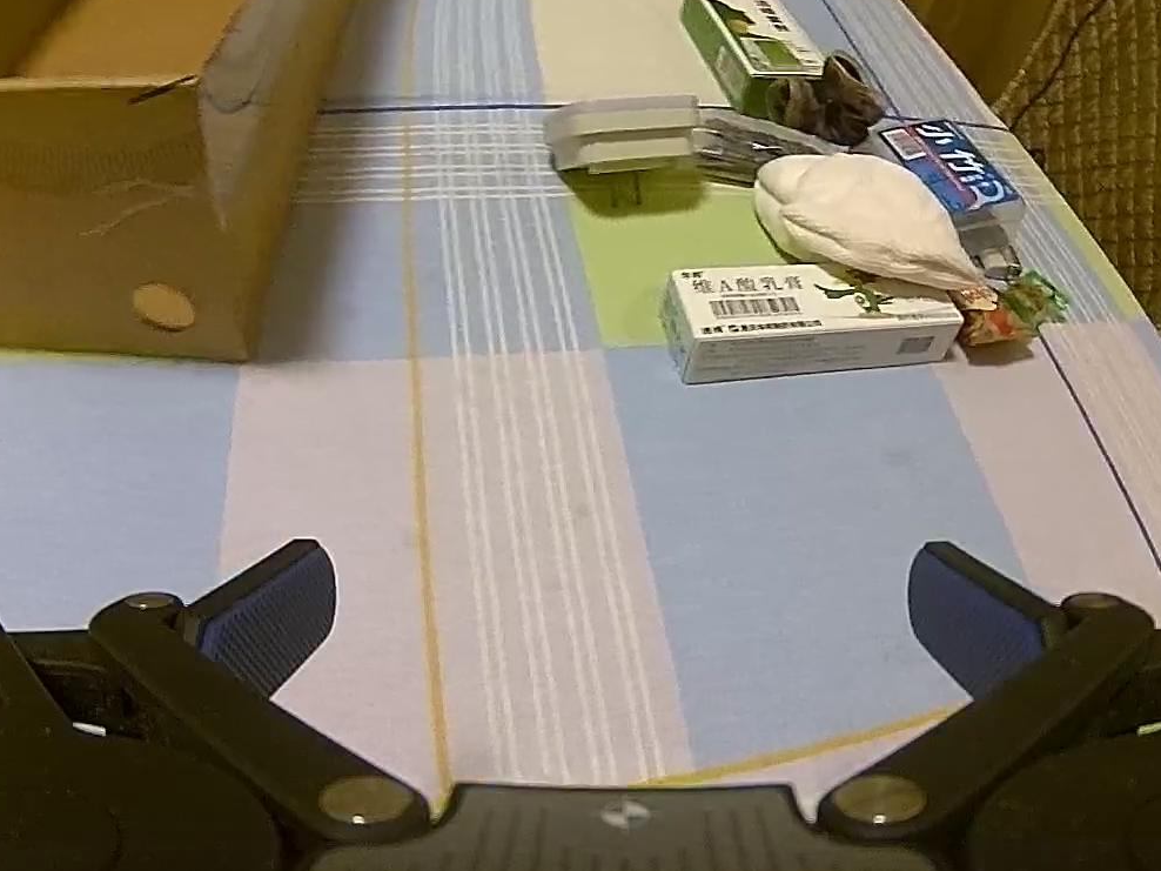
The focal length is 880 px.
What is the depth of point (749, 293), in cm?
35.7
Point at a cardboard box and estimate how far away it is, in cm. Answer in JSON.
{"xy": [42, 128], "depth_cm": 22.7}
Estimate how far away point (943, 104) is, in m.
0.55
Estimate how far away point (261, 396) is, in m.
0.31
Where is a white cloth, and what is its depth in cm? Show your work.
Position in the image: (865, 213)
Opposite edges: (753, 188), (957, 234)
Apparent size = √((957 − 753)² + (234 − 188)²) = 209 px
True size ≈ 9.6 cm
Depth = focal length × true size / apparent size = 880 × 9.6 / 209 = 40.4 cm
